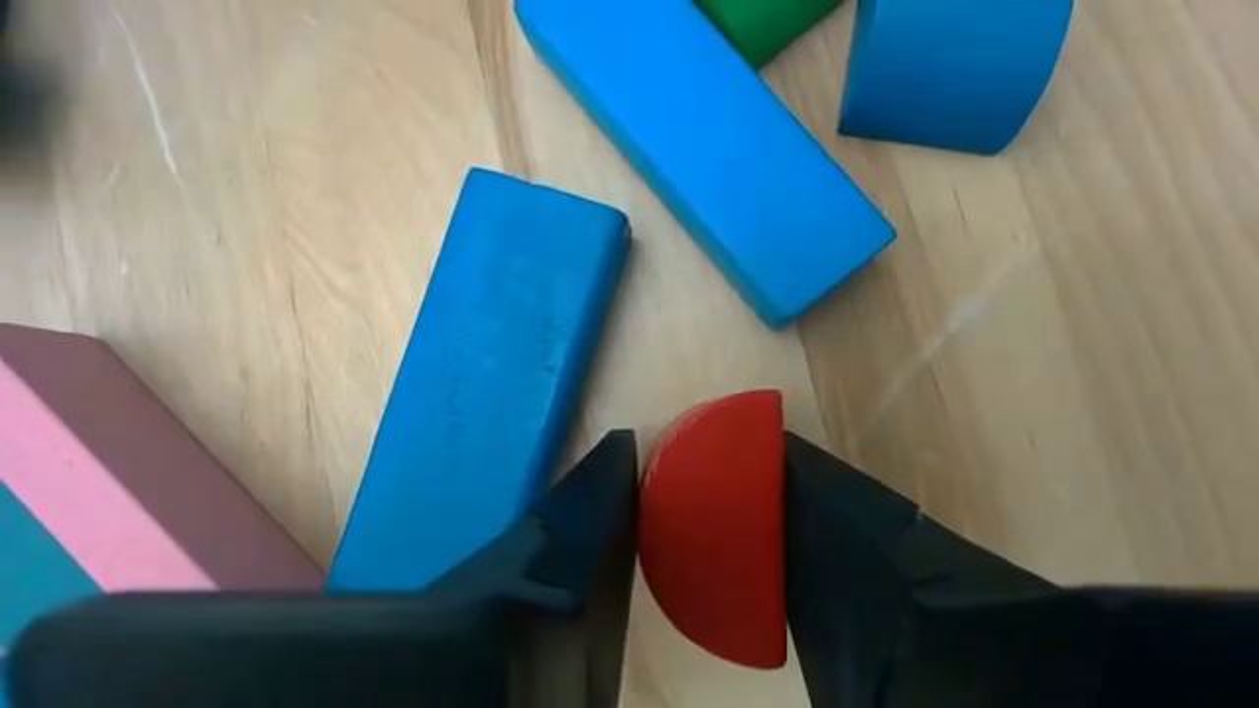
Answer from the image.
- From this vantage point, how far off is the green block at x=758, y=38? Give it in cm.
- 11.4 centimetres
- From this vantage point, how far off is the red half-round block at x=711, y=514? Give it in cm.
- 8.7 centimetres
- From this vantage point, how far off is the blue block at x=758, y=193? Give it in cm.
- 10.7 centimetres
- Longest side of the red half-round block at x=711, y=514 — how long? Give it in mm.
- 34 millimetres
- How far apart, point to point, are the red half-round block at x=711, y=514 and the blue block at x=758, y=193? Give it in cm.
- 5.4 centimetres
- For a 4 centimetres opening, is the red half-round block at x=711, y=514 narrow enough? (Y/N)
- Y
